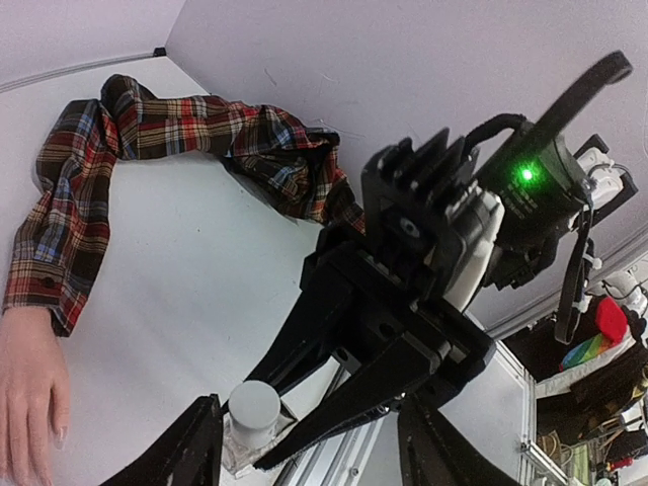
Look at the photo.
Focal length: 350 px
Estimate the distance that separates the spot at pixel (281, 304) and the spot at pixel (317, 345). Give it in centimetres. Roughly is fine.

35 cm

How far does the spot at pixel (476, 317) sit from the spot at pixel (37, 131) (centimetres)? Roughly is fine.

92 cm

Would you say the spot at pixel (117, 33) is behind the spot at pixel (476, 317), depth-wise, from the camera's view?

no

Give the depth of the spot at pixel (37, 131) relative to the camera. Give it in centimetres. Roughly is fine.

39 cm

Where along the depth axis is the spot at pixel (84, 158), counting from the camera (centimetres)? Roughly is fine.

39 cm

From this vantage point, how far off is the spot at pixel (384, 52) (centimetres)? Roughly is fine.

55 cm

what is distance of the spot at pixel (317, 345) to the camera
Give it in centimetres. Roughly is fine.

15 cm

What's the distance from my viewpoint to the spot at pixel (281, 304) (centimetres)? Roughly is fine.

49 cm

